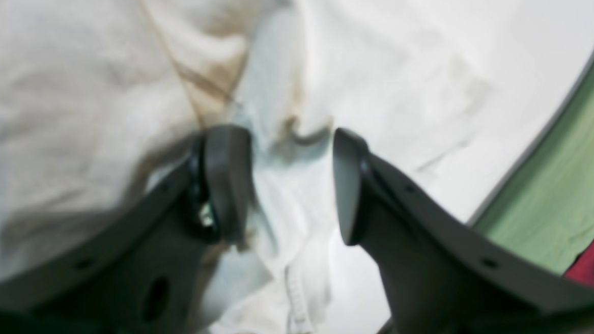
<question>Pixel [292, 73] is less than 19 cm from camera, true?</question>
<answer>yes</answer>
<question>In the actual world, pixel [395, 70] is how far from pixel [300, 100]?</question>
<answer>Around 5.5 cm.</answer>
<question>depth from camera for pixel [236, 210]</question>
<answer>It's roughly 9.2 cm from the lens.</answer>
